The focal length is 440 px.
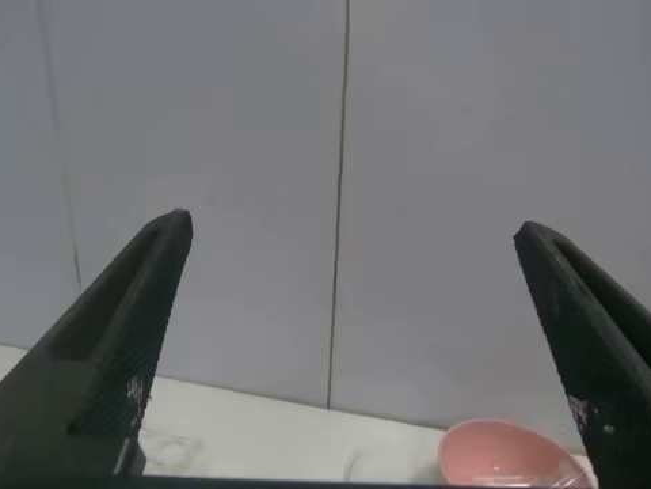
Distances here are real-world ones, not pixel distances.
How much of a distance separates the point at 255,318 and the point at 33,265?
373 millimetres

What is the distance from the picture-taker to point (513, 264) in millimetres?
517

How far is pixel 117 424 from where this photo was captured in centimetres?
7.7

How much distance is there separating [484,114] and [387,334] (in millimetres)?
292

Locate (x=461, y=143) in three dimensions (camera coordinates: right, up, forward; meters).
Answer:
(0.150, 0.111, 0.488)

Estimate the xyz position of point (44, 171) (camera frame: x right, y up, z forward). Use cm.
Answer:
(-40.3, 10.4, 62.0)

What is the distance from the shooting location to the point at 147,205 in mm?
600

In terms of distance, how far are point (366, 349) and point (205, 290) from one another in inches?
9.45

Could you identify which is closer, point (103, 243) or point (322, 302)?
point (322, 302)

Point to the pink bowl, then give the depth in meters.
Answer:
[505,459], 0.512 meters

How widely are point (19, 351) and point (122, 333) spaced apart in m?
0.835

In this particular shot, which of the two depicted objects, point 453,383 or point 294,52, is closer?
point 294,52

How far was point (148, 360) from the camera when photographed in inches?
3.58

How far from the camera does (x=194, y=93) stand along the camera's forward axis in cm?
53.6

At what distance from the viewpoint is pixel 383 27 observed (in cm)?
46.9

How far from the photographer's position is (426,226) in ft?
1.722

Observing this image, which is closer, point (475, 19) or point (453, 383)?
point (475, 19)

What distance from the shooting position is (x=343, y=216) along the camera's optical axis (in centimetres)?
54.4
